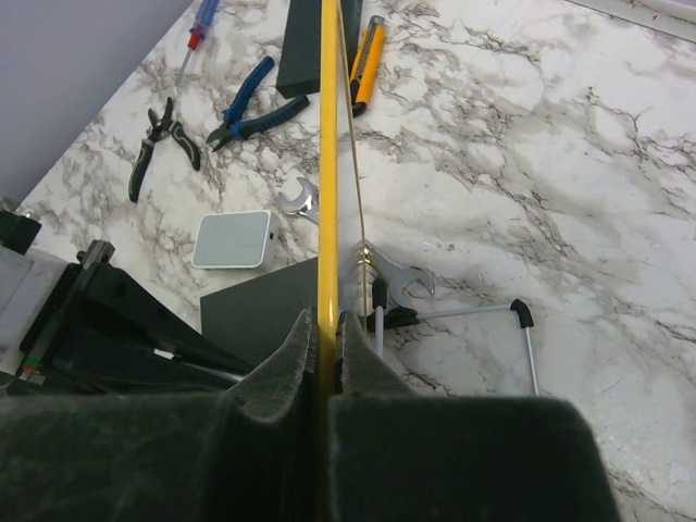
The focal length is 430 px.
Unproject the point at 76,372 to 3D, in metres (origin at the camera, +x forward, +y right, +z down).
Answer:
(0.209, -0.136, 0.054)

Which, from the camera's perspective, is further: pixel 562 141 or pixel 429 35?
pixel 429 35

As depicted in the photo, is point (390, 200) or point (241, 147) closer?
point (390, 200)

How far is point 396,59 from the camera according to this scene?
0.516 meters

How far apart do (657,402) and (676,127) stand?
23.8 cm

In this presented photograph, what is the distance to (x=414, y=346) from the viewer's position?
0.401 metres

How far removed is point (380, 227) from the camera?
45.4 centimetres

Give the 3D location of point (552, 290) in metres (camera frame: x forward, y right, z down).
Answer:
(0.370, 0.176, 0.023)

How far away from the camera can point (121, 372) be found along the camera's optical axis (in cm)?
22.8

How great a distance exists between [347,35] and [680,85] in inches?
14.11

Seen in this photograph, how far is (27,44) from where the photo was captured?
25.52 inches

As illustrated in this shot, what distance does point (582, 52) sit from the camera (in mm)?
428

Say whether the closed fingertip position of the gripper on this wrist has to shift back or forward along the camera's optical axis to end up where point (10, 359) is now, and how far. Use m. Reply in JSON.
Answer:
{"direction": "forward", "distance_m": 0.040}

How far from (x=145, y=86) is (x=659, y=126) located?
0.721 m

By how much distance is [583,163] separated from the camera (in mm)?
393

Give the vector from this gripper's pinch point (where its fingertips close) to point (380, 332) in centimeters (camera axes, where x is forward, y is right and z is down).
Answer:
(26.2, 3.3, 4.6)

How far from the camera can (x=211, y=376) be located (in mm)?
269

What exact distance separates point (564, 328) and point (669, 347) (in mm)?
74

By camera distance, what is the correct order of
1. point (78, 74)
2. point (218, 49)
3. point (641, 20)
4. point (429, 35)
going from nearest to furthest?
point (641, 20)
point (429, 35)
point (218, 49)
point (78, 74)

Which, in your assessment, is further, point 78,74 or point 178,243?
point 78,74

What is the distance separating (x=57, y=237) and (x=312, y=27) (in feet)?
1.668

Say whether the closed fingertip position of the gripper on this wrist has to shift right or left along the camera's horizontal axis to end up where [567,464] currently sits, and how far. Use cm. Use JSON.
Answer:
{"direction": "right", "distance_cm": 2.1}

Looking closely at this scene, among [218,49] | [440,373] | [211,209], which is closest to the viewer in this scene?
[440,373]

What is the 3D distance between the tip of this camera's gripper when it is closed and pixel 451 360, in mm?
263

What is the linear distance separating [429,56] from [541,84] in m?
0.136

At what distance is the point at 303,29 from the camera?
0.558 metres

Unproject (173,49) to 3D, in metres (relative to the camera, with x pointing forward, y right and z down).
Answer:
(0.703, -0.297, -0.358)
